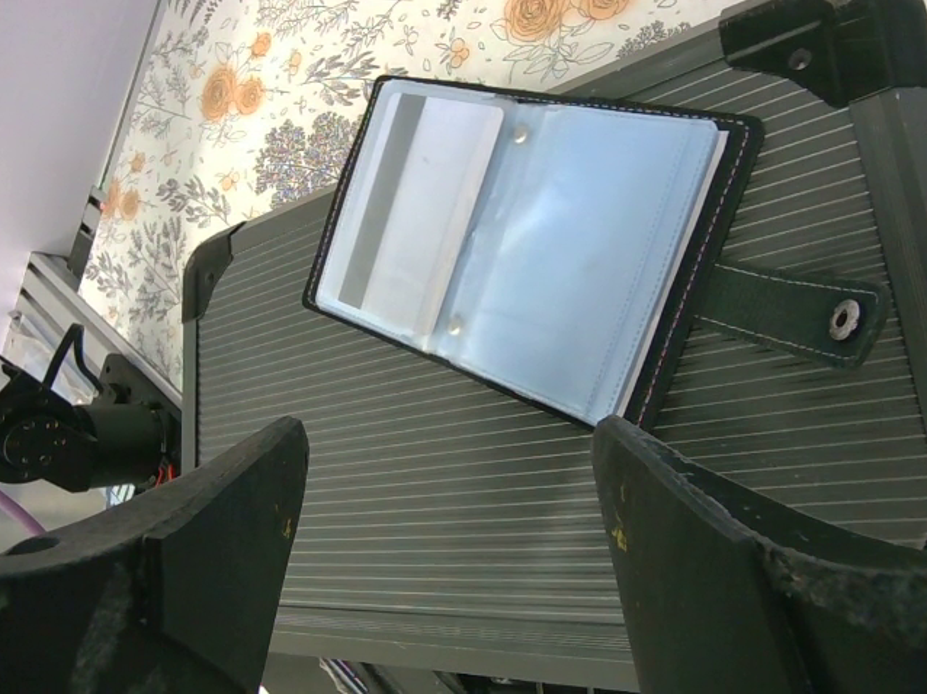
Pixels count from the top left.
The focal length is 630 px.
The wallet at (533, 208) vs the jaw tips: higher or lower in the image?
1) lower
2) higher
2) higher
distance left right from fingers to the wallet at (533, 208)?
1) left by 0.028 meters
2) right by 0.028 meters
2) right by 0.028 meters
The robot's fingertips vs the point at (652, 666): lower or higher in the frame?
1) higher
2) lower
1) higher
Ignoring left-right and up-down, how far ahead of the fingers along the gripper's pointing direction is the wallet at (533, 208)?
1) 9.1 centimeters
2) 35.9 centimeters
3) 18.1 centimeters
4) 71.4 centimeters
1) 9.1 centimeters
